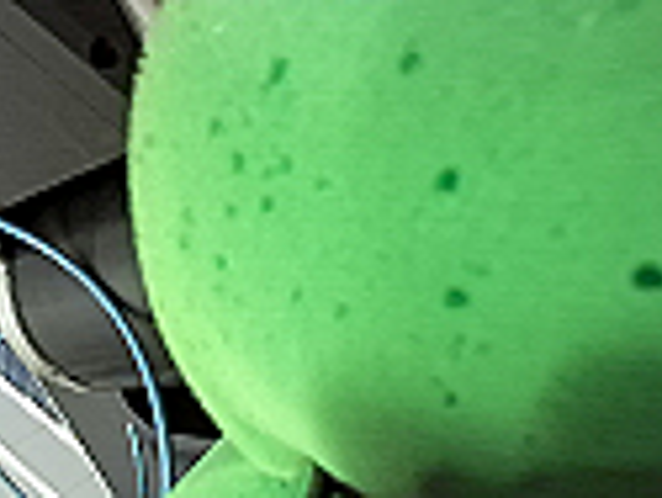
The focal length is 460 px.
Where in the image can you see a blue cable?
[135,347]

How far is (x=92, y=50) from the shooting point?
0.413 feet

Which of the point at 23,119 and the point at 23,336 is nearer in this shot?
the point at 23,119

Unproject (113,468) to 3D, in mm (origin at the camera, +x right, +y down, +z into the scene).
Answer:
(-168, 171, 344)

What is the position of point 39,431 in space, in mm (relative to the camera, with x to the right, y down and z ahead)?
(-600, 377, 901)

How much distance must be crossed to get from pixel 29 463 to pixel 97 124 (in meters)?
0.979

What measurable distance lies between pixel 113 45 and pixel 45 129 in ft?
0.137

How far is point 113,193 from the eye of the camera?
0.187 metres

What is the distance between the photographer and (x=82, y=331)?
0.200 metres

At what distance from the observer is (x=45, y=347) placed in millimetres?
212

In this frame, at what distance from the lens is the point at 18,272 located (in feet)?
0.681

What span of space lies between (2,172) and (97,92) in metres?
0.070

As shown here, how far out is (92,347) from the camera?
0.669 feet

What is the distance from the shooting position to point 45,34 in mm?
121

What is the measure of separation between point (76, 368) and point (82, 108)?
13.9cm

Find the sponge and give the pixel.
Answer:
(431,225)

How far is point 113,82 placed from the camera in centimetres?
12.8

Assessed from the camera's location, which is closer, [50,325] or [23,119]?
[23,119]
